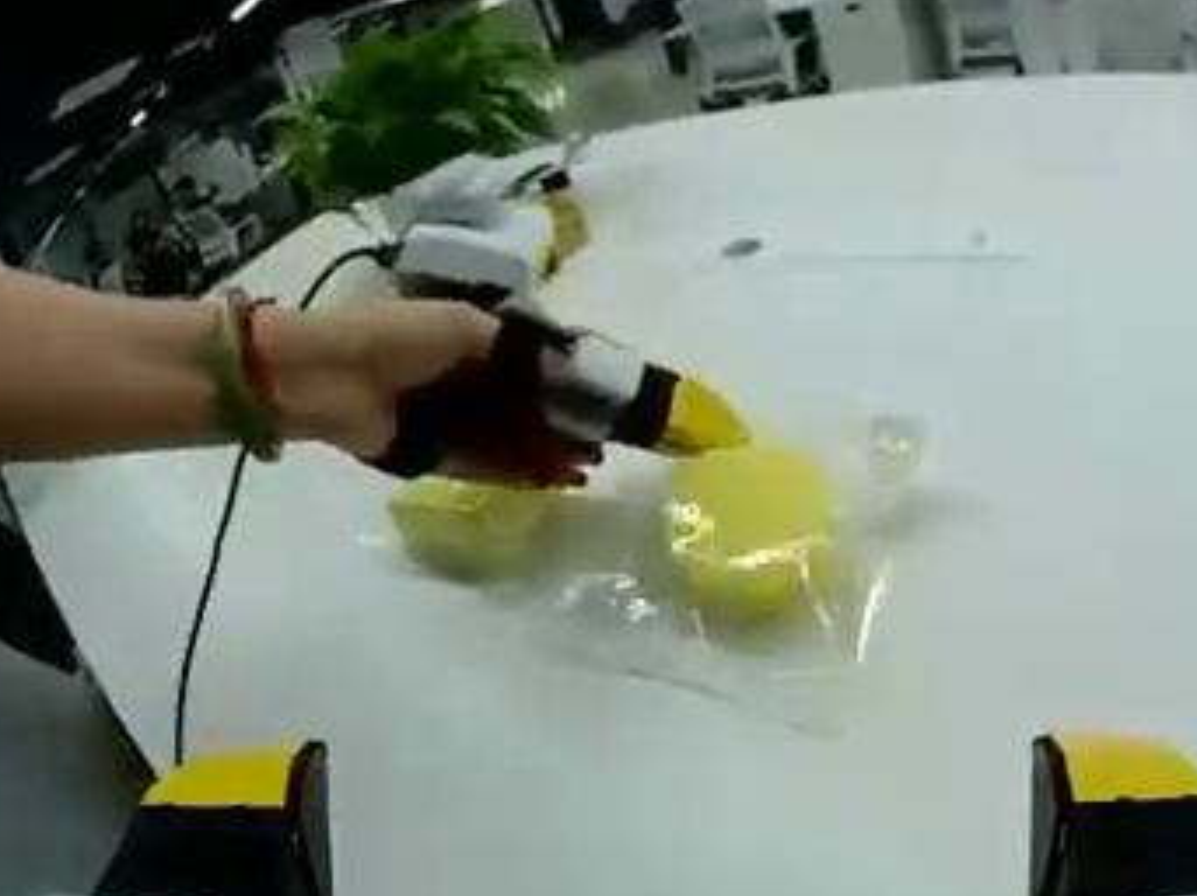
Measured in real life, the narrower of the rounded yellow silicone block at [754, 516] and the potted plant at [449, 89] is the rounded yellow silicone block.
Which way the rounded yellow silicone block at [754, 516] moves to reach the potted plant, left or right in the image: left.
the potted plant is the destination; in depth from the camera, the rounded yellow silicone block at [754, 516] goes farther
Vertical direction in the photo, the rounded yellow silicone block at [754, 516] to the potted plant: up.
